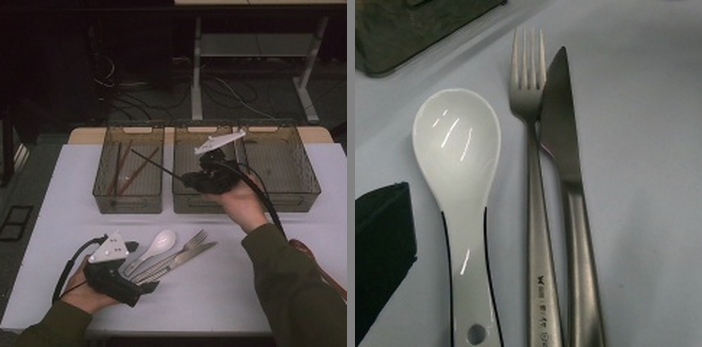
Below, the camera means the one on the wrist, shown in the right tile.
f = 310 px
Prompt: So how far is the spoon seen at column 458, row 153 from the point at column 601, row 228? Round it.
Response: 8 cm

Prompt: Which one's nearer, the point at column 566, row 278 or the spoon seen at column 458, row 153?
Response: the point at column 566, row 278

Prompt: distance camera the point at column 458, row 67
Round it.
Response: 21 cm

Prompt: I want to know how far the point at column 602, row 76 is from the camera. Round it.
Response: 22 cm

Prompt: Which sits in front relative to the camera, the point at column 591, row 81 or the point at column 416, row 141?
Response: the point at column 416, row 141

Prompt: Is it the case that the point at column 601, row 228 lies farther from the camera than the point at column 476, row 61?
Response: no

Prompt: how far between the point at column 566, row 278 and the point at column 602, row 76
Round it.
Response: 15 cm

